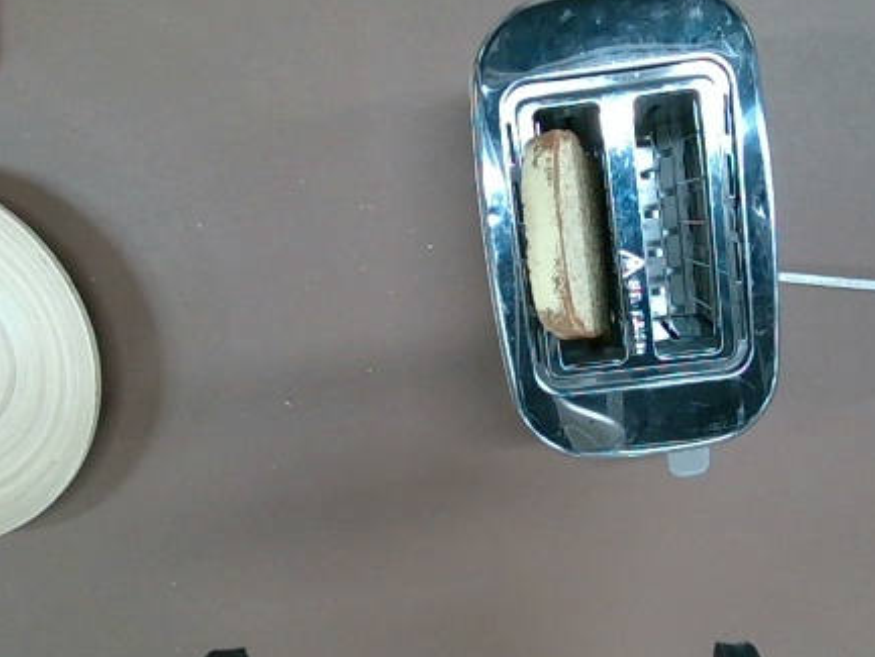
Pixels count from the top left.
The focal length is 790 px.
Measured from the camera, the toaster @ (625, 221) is 16.3 inches away.
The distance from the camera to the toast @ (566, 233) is 15.6 inches.
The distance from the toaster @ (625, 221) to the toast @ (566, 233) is 1.5 inches.
